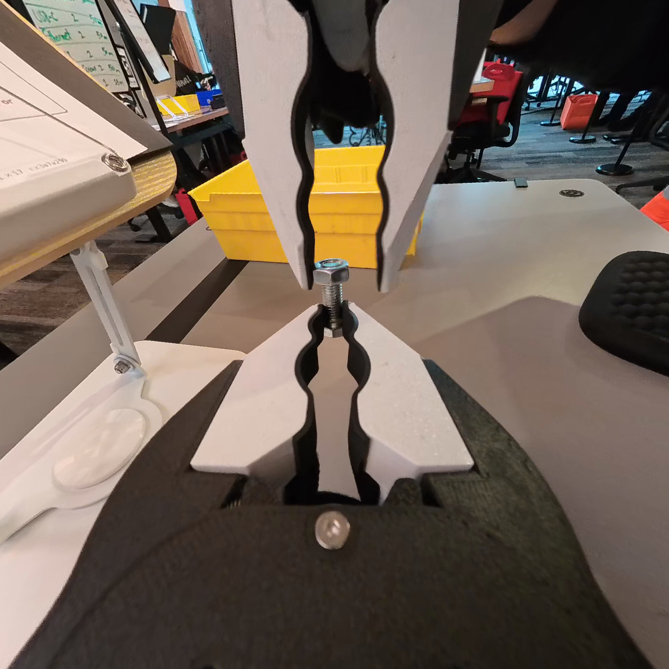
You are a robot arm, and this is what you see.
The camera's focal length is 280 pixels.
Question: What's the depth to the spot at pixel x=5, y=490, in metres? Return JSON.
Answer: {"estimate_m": 0.205}

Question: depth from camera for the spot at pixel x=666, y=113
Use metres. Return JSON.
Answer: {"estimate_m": 1.733}

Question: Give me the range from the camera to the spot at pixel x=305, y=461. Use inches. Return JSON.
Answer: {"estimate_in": 3.0}

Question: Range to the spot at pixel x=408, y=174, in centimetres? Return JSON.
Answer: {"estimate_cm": 10.3}

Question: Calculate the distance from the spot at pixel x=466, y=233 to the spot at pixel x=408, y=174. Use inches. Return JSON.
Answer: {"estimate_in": 14.8}

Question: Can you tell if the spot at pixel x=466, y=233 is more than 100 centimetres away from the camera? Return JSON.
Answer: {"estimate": false}

